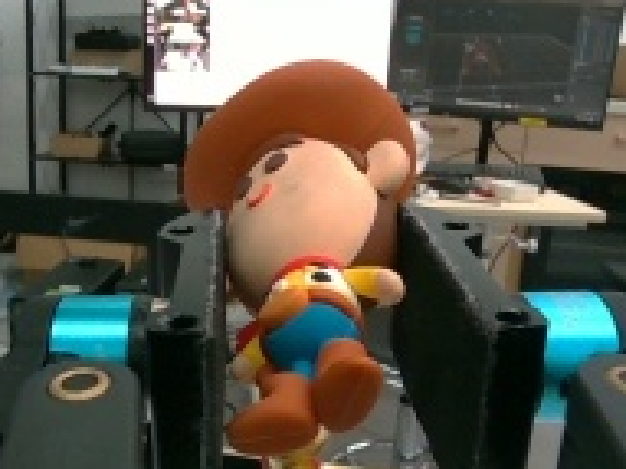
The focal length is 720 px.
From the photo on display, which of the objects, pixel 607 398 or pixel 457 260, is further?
pixel 457 260

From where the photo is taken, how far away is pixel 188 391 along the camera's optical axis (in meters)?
0.08

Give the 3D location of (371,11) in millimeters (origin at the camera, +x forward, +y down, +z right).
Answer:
(1755, -540, 137)

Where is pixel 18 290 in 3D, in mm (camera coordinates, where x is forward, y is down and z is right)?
(2665, 217, -1150)

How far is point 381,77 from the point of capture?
1.79 metres

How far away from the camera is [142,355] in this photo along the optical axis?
80 millimetres

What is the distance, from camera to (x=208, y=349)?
0.08 m

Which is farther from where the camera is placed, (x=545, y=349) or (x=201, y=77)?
(x=201, y=77)

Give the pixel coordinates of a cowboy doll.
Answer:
[303, 277]

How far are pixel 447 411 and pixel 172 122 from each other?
128.95 inches

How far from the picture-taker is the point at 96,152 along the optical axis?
9.938 ft

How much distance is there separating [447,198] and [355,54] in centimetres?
45.3

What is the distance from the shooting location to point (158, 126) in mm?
3269

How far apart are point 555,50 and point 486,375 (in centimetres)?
186.7

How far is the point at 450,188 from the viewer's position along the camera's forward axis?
5.468 ft

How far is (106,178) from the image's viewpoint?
3.27m

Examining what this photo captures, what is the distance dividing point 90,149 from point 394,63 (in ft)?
5.43

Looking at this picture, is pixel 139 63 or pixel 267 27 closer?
pixel 267 27
